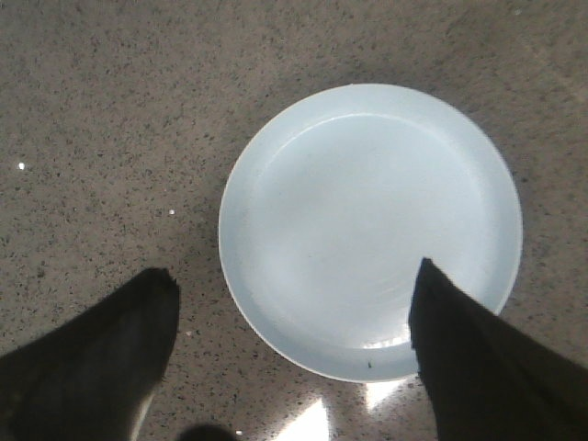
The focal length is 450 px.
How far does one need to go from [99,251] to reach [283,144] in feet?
0.477

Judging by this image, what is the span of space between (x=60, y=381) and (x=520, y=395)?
0.233 feet

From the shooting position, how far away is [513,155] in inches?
11.67

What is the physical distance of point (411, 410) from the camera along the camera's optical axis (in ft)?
0.899

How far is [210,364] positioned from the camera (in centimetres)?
28.9

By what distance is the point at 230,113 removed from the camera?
31.9cm

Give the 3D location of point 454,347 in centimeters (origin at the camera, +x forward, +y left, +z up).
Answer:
(9.2, -3.2, -3.0)

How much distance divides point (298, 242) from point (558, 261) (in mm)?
162

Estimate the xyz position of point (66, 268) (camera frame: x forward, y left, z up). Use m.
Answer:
(0.310, 0.156, -0.047)

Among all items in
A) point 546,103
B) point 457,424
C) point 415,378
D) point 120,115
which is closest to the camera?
point 457,424

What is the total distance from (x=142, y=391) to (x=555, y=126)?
0.299 metres

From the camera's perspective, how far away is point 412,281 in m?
0.283

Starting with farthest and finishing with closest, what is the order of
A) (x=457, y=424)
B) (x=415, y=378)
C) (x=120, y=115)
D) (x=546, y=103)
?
1. (x=120, y=115)
2. (x=546, y=103)
3. (x=415, y=378)
4. (x=457, y=424)

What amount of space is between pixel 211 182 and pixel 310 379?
0.144 meters

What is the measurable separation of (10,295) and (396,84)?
0.301m

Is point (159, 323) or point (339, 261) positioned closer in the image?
point (159, 323)

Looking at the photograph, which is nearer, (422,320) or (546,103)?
(422,320)

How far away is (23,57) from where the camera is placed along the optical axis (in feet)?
1.125

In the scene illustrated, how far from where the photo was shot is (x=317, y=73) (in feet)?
1.043

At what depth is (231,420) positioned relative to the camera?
282 mm

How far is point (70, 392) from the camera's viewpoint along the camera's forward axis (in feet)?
0.237

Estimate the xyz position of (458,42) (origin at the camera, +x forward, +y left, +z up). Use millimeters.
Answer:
(313, -113, 109)

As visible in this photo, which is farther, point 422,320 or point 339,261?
point 339,261
